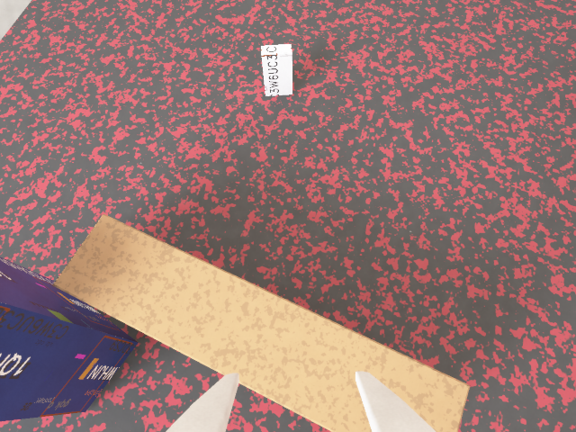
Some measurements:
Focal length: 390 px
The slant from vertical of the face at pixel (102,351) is 0 degrees.
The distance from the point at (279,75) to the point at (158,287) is 23.1 centimeters.
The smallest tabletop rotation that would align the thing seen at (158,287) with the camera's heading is 63 degrees.
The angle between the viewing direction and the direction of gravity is 24 degrees.
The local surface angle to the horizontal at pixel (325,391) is 0 degrees.
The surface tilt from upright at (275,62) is 0 degrees.
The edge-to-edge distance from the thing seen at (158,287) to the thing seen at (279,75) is 18.4 centimeters.
